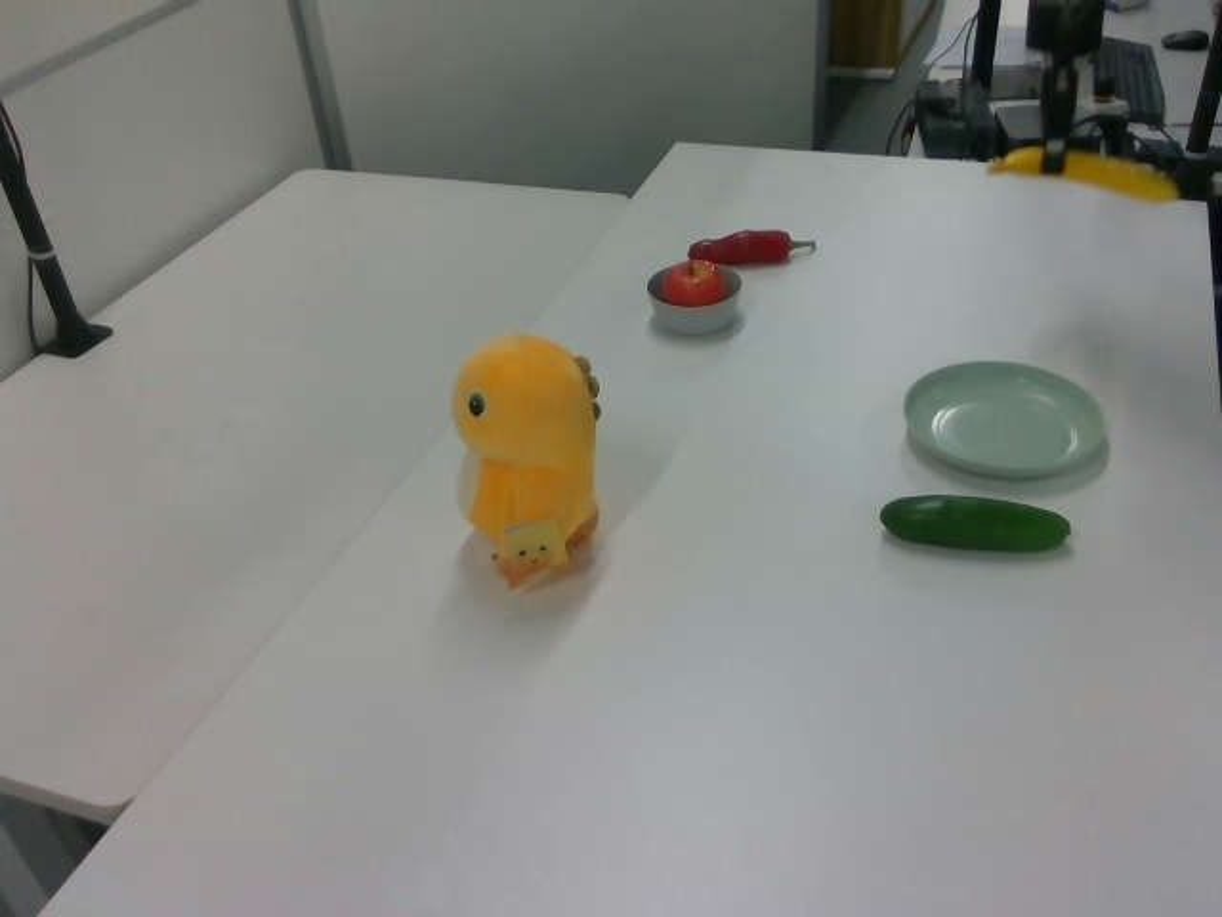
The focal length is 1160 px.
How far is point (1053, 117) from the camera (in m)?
1.20
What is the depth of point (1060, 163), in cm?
124.1
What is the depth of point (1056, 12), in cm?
117.5
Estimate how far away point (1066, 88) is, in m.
1.18
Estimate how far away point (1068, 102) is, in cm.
118.3
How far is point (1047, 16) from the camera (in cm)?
118.2
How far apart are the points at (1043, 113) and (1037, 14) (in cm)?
10.0
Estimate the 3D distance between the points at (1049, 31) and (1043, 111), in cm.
8.1
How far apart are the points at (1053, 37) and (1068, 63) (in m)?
0.03
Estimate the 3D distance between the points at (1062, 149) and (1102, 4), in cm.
14.6
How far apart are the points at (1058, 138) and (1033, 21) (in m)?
0.12
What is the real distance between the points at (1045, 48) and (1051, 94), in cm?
5.3
